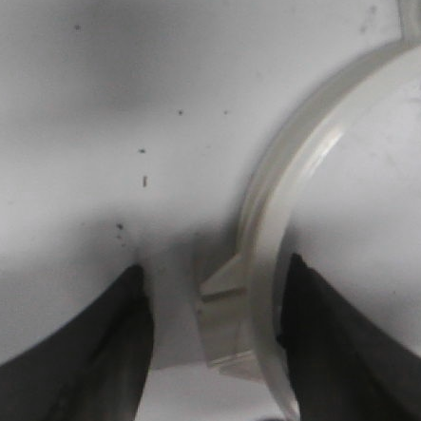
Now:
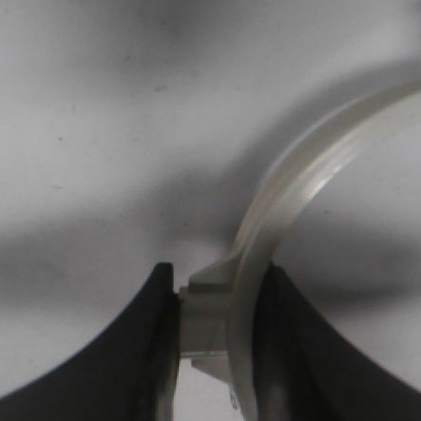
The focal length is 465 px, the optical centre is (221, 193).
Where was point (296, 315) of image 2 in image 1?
on the gripper
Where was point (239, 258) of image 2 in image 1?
moved
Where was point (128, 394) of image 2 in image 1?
on the gripper
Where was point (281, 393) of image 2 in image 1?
on the gripper
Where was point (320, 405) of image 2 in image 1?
on the gripper
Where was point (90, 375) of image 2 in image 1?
on the gripper
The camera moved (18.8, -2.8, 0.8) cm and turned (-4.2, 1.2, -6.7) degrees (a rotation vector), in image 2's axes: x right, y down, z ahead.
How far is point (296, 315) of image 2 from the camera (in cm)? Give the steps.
Same point in image 1: it moves with the camera, so can't triangulate
Depth by eye ≈ 9.5 cm
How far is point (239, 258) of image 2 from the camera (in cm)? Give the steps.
Same point in image 1: it moved, so can't triangulate
Depth by eye ≈ 11.9 cm
